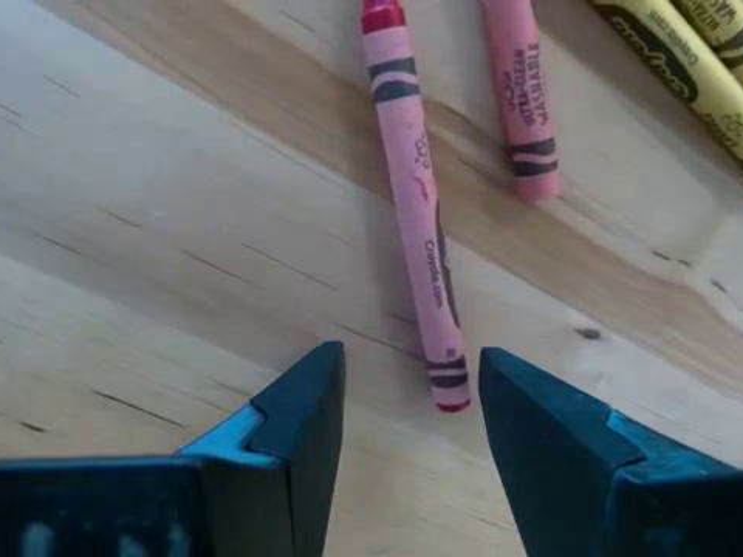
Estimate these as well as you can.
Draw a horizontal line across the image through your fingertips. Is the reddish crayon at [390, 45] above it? yes
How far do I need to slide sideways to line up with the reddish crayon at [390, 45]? 0.008 metres left
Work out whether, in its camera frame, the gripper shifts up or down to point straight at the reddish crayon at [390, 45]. up
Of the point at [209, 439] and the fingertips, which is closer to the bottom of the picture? the point at [209, 439]
